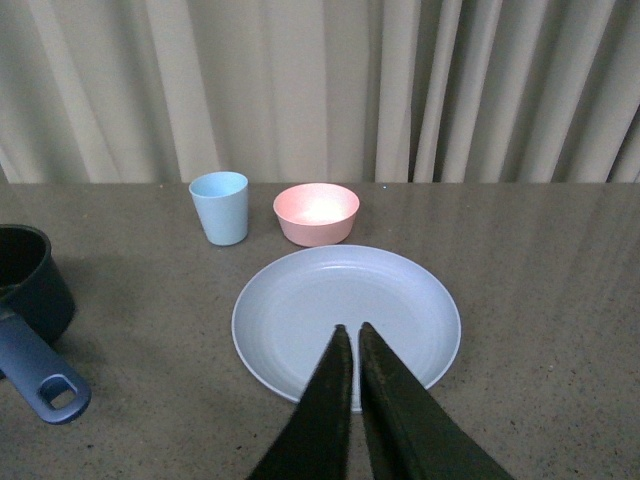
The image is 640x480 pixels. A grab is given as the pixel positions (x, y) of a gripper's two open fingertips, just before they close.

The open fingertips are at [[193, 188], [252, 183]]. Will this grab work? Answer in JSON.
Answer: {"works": false, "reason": "misses"}

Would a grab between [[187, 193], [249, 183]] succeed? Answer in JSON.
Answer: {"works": false, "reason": "slips"}

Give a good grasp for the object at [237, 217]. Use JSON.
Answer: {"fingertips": [[187, 208], [255, 199]]}

